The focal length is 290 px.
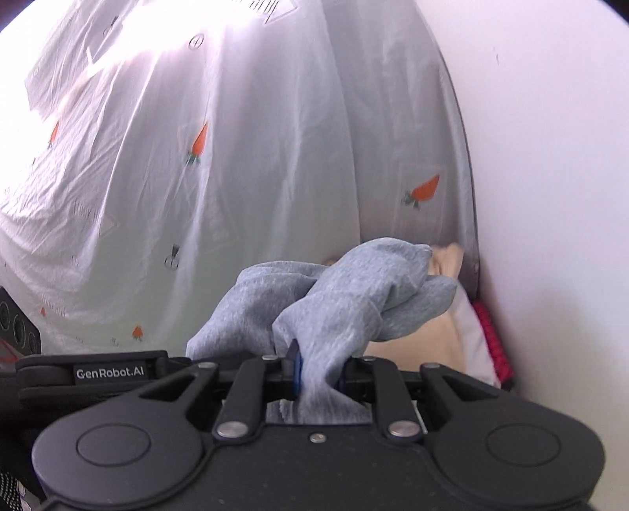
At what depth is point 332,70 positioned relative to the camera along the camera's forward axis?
0.289 metres

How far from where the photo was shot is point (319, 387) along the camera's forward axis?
9.1 centimetres

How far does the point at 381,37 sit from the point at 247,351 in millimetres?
355

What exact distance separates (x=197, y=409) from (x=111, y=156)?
0.513m

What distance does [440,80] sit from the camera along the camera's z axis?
0.269 metres

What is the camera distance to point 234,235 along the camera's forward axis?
1.383ft

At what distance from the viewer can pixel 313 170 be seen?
1.167 feet

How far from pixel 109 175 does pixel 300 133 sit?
1.131 feet

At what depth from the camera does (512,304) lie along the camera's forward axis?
12.90 inches

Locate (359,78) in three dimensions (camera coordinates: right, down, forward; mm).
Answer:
(43, -230, 289)

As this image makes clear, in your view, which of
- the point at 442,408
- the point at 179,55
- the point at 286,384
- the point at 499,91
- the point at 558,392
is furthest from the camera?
the point at 179,55

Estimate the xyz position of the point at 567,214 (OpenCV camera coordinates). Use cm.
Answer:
(19.6, -4.7, 17.1)

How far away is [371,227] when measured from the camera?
0.408m

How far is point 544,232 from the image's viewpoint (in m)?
0.215

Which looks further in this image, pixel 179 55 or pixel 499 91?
pixel 179 55

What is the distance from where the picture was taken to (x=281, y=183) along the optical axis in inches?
14.65

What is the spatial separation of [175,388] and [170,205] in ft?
1.365

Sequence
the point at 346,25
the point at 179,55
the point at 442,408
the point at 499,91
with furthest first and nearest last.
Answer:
the point at 179,55 → the point at 346,25 → the point at 499,91 → the point at 442,408

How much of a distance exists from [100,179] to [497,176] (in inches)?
23.73

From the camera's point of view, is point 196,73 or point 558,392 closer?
point 558,392

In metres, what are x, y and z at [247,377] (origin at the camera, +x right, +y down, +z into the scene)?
(-0.021, 0.029, 0.078)

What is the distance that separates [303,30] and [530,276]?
1.301 feet

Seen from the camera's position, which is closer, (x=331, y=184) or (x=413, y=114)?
(x=413, y=114)
